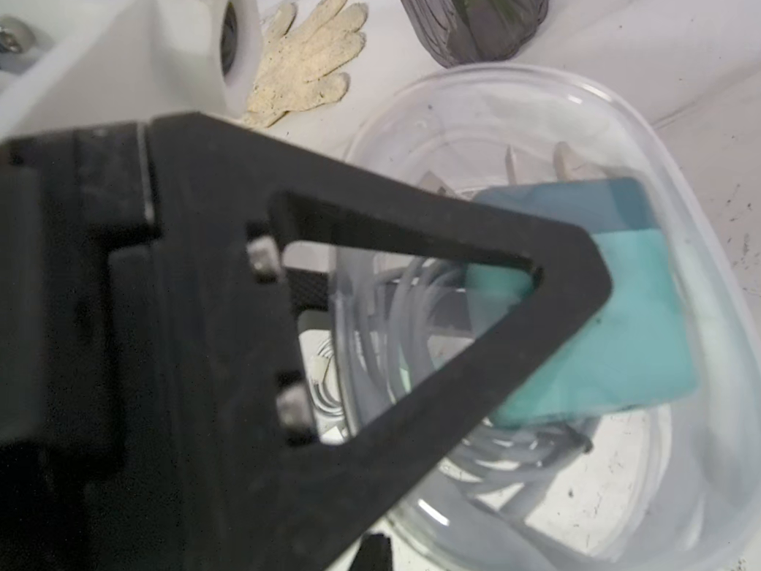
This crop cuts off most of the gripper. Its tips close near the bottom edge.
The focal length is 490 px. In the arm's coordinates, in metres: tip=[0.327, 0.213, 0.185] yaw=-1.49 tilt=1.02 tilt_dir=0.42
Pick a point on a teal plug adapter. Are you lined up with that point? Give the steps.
Teal plug adapter: at (628, 318)
Going straight down, the gripper lands at: (434, 557)
Error right in the picture: about 0.041 m
Error up in the picture: about 0.040 m
Picture right, in the arm's axes = (cos(yaw), sin(yaw)) = (cos(-1.49), sin(-1.49)) = (0.081, -0.997)
Picture up, in the arm's axes = (-sin(yaw), cos(yaw)) = (0.997, 0.081)
Move = error right * picture right + error up * picture up = 0.041 * (0.081, -0.997) + 0.040 * (0.997, 0.081) = (0.043, -0.038) m
Target = tip + move = (0.327, 0.213) + (0.043, -0.038) = (0.370, 0.175) m
Length of the move = sqrt(0.043^2 + (-0.038)^2) = 0.057 m
Lined up (within 0.02 m)? 0.057 >= 0.02, so no
